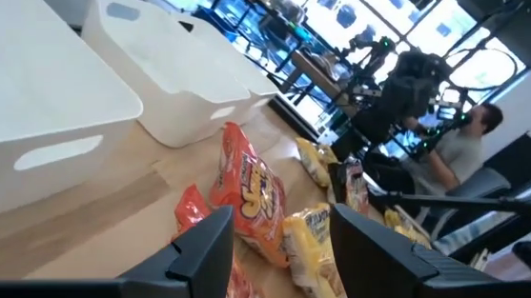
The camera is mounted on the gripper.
[request] Is the white bin seen at 43,109 closer to the image's right edge than to its left edge?
[reply] no
[request] If the gripper's shell got scuffed by the yellow packet seen at 308,244, which side, right or left in the camera's view, would the scuff least likely be on?
[reply] left
